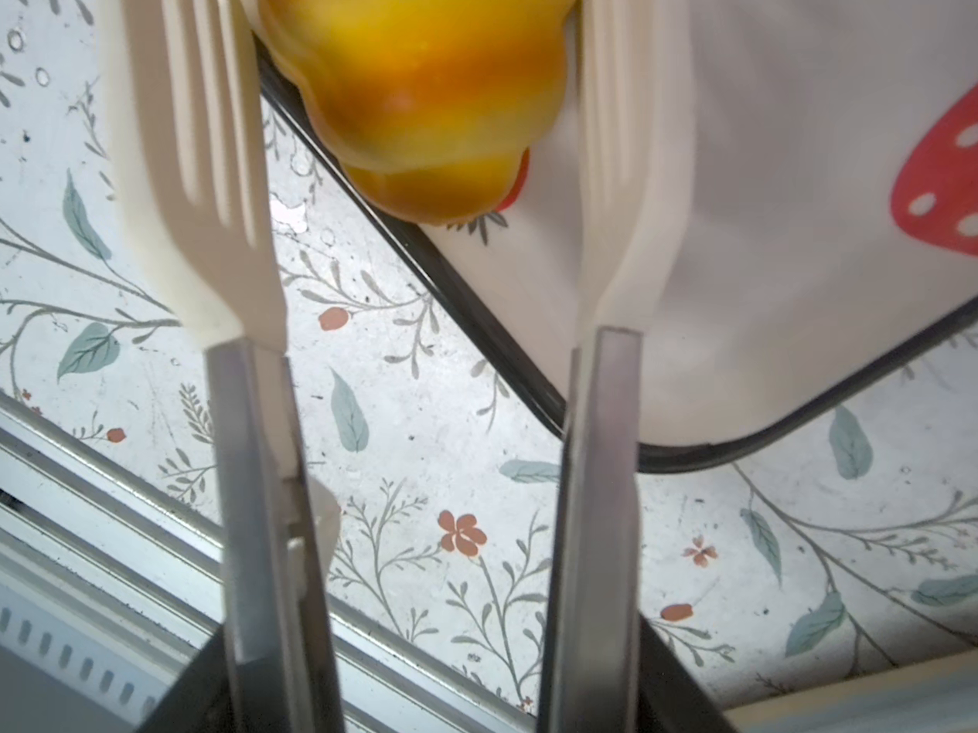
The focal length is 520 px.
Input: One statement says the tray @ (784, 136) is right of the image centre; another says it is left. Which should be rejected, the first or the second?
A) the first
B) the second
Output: B
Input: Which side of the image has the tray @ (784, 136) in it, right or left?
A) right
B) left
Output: A
